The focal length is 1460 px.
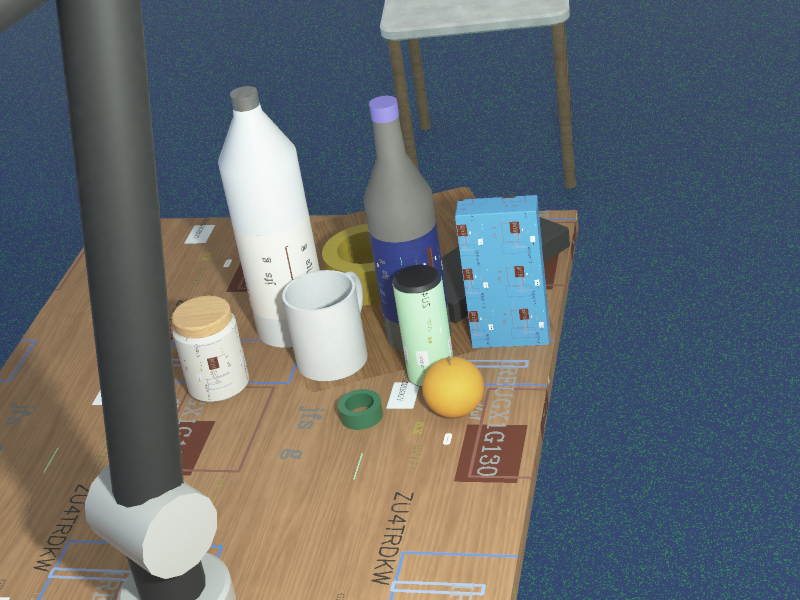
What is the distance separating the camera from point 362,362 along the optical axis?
5.466ft

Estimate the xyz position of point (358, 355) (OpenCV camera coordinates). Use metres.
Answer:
(-0.047, 0.063, 1.656)

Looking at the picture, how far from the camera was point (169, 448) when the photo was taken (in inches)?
49.47

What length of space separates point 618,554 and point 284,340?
3.349 ft

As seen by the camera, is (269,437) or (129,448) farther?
(269,437)

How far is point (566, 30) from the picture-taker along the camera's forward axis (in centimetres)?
435.0

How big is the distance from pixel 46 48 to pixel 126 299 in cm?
382.3

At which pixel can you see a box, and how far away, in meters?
(503,271), 1.604 meters

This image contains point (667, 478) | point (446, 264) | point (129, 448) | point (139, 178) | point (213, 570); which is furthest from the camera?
point (667, 478)

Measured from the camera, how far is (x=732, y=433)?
2.73 meters

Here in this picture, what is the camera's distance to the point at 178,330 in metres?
1.60

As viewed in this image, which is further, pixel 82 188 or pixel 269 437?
pixel 269 437

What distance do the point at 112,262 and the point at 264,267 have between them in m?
0.50

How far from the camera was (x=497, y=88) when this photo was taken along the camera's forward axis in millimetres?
4086

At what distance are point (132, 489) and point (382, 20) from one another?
231.7 cm

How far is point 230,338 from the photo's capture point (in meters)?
1.61

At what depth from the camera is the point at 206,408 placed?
164.2cm

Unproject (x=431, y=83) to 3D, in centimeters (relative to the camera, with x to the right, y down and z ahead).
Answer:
(9.0, -61.9, 417.2)
